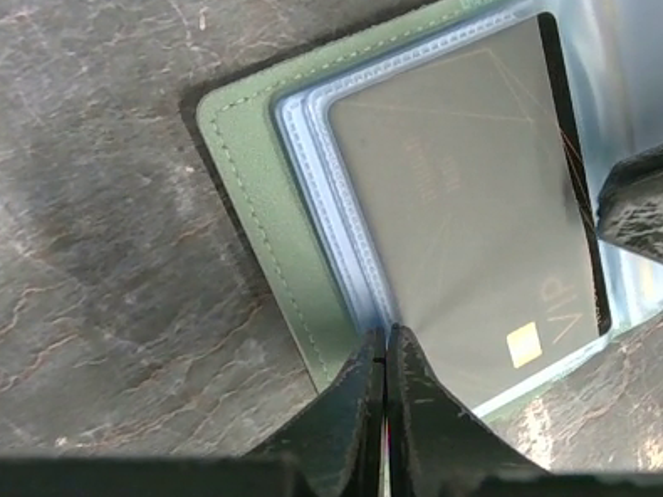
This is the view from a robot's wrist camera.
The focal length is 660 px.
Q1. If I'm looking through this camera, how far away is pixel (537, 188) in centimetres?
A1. 15.6

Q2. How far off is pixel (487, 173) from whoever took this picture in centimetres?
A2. 15.1

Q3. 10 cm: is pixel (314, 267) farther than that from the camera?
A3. Yes.

